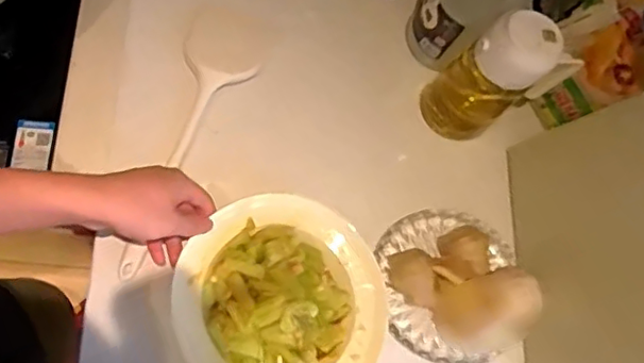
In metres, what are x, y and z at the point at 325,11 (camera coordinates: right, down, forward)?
(0.002, -0.213, 0.791)

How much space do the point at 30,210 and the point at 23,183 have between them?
23 mm

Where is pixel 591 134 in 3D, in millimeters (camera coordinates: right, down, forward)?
(237, -46, 634)

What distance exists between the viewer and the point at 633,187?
59.3cm

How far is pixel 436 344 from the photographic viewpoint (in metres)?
0.669

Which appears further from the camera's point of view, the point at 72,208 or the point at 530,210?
the point at 530,210

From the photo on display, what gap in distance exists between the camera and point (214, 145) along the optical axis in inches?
26.38

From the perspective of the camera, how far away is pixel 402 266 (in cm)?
66.3

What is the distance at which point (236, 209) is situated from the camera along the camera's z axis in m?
0.618

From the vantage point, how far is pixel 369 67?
830 mm

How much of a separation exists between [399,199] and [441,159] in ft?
0.253

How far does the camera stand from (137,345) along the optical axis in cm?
60.5

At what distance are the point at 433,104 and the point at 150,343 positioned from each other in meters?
0.387

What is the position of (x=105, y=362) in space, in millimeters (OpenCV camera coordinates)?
(-207, 172, 592)

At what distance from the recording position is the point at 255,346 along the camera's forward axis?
0.587m

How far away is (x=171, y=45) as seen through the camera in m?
0.707

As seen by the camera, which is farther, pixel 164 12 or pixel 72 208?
pixel 164 12

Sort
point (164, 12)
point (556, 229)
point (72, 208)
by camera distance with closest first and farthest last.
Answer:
point (72, 208)
point (556, 229)
point (164, 12)

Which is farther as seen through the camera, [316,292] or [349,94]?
[349,94]

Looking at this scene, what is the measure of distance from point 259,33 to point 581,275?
388mm

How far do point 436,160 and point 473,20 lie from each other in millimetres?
262

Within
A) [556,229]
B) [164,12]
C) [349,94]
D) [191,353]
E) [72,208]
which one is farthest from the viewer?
[349,94]
